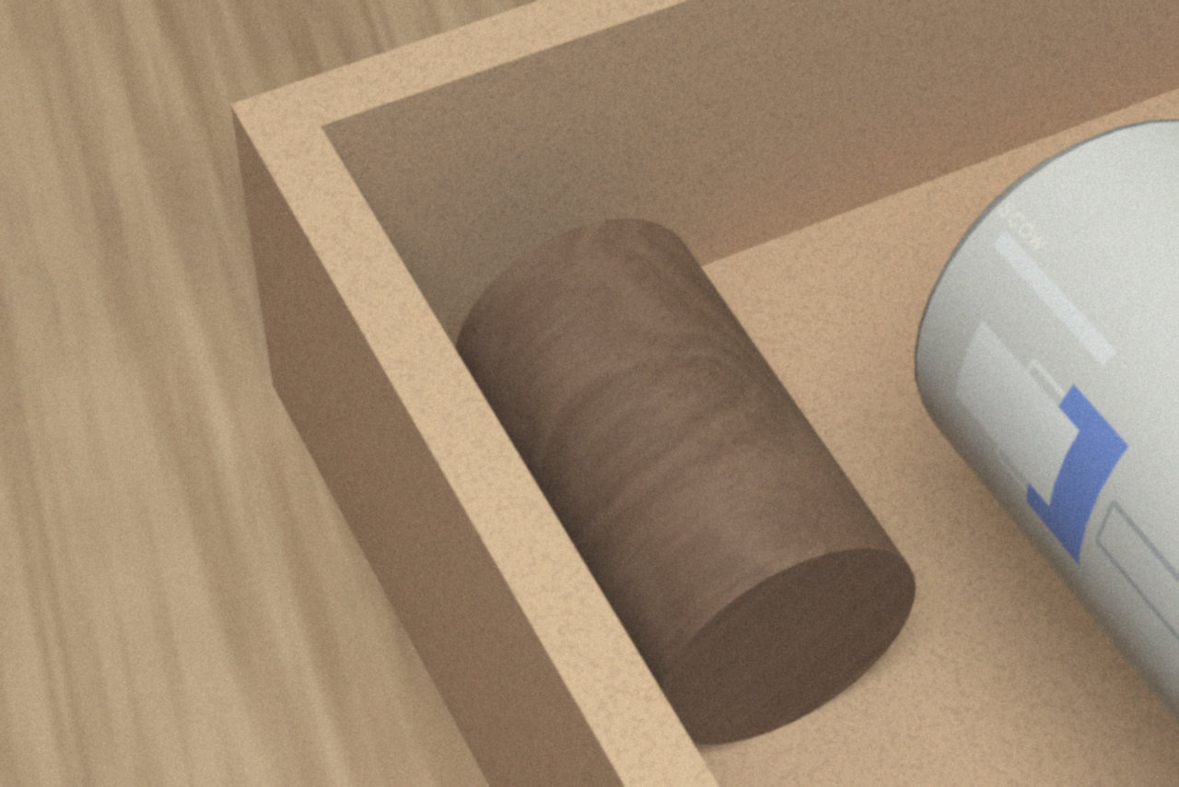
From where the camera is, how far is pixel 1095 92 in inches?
21.50

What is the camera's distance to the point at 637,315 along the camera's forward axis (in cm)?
45.6

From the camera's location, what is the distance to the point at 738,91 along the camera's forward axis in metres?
0.49

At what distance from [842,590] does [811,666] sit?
2.0cm

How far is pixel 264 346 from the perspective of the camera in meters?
0.52

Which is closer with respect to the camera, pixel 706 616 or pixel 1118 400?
pixel 1118 400

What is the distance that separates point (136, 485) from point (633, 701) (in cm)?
15.2

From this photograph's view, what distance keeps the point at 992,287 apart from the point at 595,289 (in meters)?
0.08

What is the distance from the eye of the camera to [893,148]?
0.53m

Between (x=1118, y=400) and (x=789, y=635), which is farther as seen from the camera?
(x=789, y=635)

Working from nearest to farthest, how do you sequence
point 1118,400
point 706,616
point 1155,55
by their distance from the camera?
1. point 1118,400
2. point 706,616
3. point 1155,55

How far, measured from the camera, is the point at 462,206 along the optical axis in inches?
18.99

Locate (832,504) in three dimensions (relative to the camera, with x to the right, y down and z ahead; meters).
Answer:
(0.039, 0.018, 0.435)

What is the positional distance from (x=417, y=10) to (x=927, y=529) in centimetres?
17.2

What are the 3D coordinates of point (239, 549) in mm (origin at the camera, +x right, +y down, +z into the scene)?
(-64, 28, 489)

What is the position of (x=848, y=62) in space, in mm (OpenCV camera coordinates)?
(49, -62, 503)

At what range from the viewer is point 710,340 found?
45.5 centimetres

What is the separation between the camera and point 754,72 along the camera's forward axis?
0.49 m

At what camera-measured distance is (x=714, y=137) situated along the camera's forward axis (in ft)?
1.64

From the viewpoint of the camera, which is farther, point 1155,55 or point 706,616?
point 1155,55

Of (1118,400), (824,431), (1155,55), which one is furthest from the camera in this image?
(1155,55)

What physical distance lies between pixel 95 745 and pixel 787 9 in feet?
0.59

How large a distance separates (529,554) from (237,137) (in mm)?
107
